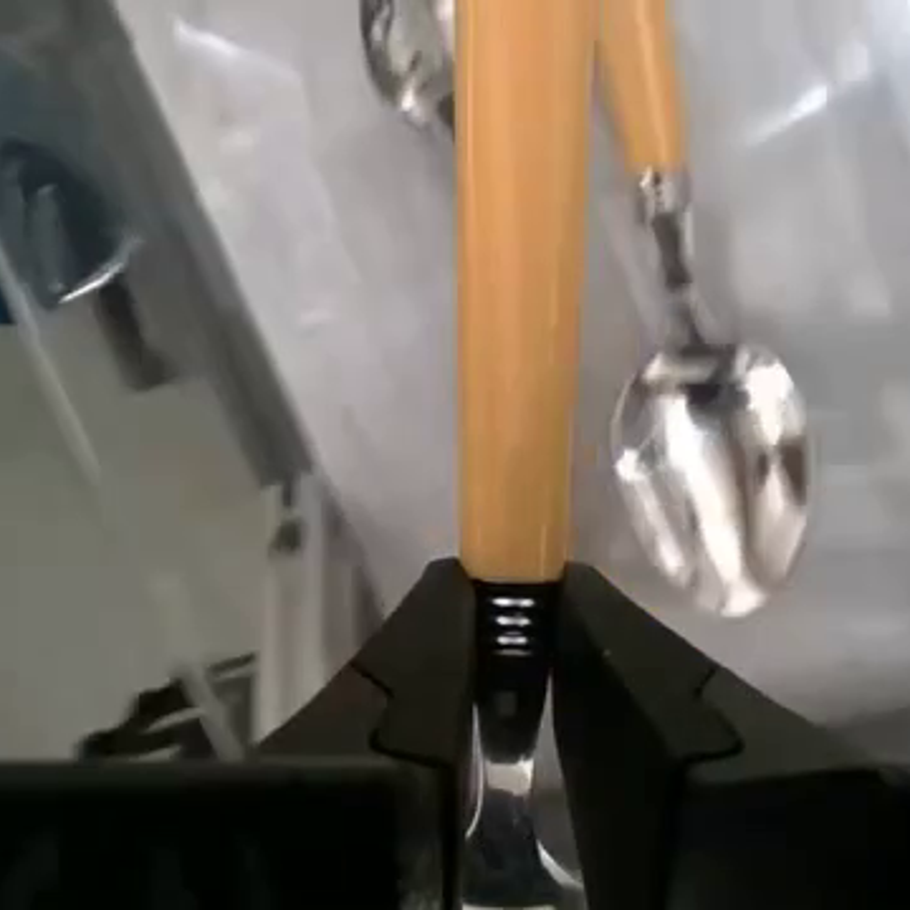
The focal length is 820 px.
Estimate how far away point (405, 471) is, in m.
0.225
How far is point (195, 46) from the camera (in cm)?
21.2
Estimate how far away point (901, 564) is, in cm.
19.6
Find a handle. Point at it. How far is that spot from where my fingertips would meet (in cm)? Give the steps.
Where the fingertips would meet: pixel (510, 599), depth ≈ 10.9 cm
Handle: pixel (527, 39), depth ≈ 8.5 cm
Forward = object depth - fingertip depth = 8.5 - 10.9 = -2.4 cm
Right of the fingertips ≈ 0.0 cm
Down from the fingertips ≈ -6.3 cm
Distance = √(forward² + right² + down²) = √((-2.4)² + 0.0² + (-6.3)²) = 6.7 cm
